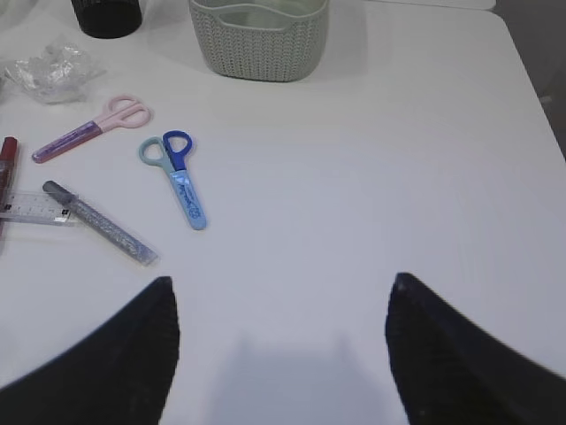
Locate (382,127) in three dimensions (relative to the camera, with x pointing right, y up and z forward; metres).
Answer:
(0.108, 0.075, 0.480)

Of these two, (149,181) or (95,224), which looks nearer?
(95,224)

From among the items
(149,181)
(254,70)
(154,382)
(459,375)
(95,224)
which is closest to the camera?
(459,375)

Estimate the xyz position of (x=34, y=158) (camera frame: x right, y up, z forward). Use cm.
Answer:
(-24.2, 3.6, 42.5)

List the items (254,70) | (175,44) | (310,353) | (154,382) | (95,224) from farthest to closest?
(175,44) > (254,70) > (95,224) > (310,353) > (154,382)

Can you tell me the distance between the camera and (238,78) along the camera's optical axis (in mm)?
520

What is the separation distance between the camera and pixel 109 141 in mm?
450

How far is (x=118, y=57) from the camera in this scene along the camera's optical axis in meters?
0.532

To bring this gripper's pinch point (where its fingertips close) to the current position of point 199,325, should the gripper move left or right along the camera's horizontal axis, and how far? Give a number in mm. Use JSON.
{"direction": "left", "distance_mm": 65}

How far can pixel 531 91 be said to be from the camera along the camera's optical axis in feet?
1.733

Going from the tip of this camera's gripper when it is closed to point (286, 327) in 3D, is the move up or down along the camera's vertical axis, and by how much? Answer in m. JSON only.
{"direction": "down", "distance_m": 0.077}

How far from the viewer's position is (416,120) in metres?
0.489

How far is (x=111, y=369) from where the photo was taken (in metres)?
0.077

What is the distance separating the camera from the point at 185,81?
51.1 centimetres

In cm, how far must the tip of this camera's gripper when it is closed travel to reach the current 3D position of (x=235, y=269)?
25.3

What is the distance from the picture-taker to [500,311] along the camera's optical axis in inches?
14.05

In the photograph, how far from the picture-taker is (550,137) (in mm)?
483

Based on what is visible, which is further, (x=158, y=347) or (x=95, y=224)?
(x=95, y=224)

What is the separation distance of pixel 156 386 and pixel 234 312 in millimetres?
250

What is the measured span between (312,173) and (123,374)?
362 mm

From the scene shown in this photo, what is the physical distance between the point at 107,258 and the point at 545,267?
378mm

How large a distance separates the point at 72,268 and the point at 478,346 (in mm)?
354

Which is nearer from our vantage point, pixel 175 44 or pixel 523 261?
pixel 523 261

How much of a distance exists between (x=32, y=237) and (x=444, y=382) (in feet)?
1.261

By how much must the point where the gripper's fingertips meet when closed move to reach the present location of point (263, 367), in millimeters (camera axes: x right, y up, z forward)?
(-14, -101, 201)

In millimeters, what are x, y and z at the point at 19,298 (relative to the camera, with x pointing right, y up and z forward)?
(-209, -81, 345)
